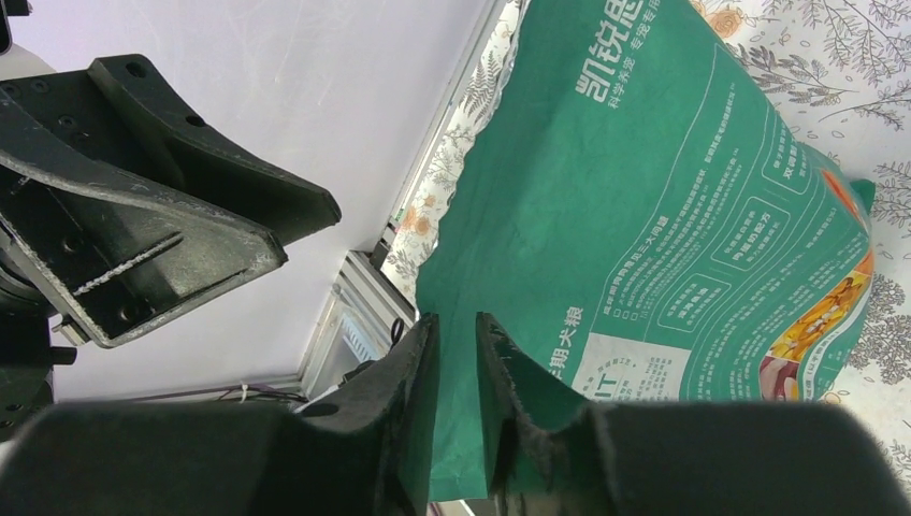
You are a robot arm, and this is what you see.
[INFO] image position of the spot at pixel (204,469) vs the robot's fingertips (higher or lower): Lower
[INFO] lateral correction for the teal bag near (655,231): Right
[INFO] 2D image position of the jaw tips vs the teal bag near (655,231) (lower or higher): Lower
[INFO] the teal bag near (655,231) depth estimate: 7.3 inches
